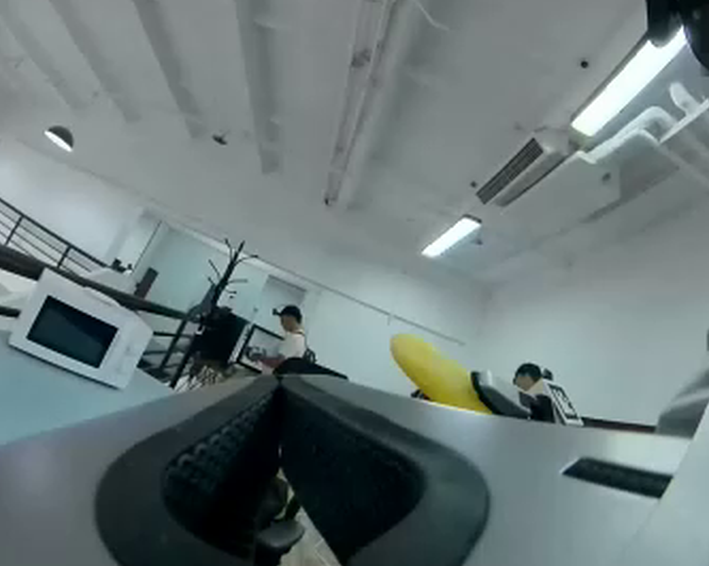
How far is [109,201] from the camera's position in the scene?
4.267 meters

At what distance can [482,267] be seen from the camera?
15.431 ft

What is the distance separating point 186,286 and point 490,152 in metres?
5.123

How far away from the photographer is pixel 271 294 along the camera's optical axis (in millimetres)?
4941

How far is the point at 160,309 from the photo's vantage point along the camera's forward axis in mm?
2079

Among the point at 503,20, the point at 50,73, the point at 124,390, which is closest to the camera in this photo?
the point at 124,390

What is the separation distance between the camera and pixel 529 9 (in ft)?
5.044

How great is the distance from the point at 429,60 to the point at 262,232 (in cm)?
343.3

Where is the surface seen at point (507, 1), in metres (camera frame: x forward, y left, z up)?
(1.531, -1.078, 1.667)

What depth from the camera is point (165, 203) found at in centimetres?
451.7

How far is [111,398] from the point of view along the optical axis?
84.5 cm

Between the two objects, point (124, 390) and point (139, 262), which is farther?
point (139, 262)

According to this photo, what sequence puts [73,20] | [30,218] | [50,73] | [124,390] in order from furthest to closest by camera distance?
[30,218] → [50,73] → [73,20] → [124,390]

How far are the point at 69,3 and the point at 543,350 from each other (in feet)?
22.833

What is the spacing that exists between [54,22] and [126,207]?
3.103m

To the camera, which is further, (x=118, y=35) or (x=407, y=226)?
(x=407, y=226)

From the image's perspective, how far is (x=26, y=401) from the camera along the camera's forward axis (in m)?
0.516

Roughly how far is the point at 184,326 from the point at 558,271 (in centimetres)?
411.3

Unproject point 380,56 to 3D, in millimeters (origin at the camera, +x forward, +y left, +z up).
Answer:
(2064, -267, 1659)

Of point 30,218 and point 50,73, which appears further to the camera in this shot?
point 30,218

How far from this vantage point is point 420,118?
277.3 cm

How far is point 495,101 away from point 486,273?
291.3cm

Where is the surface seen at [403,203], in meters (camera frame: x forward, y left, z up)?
(4.303, -0.680, 1.051)
